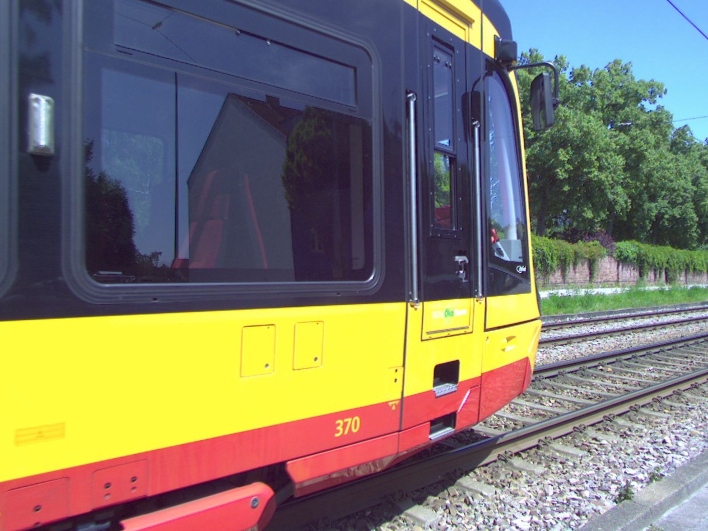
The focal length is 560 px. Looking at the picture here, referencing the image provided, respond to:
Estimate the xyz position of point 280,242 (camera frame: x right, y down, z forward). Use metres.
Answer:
(-0.46, -0.14, 3.41)

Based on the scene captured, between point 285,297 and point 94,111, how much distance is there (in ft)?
8.69

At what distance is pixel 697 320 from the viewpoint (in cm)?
1680

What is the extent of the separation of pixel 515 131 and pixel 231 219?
276 centimetres

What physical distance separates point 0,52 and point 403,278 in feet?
6.59

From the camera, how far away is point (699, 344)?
11744 mm

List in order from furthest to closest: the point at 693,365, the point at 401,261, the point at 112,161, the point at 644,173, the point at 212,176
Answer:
the point at 644,173 > the point at 693,365 > the point at 401,261 > the point at 212,176 > the point at 112,161

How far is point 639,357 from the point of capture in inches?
390

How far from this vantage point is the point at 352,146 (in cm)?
271

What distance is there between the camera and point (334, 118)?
2.74 metres

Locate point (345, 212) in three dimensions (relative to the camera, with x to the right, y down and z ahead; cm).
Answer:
(-5, -25, 275)

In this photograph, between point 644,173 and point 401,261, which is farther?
point 644,173

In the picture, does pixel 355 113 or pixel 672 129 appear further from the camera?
pixel 672 129

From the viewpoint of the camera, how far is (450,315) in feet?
11.2

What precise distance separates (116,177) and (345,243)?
1.08 m

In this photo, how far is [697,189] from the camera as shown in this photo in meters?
51.1

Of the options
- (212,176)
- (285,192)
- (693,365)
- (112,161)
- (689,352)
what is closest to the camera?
(112,161)

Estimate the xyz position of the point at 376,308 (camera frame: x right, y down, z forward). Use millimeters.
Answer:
(110, 215, 2854)

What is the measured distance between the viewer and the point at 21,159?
386 centimetres

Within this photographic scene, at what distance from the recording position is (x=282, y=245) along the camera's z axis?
133 inches

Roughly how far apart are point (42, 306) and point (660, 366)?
9.51 meters

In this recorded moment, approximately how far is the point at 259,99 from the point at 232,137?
2617mm

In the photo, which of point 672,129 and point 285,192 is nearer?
point 285,192
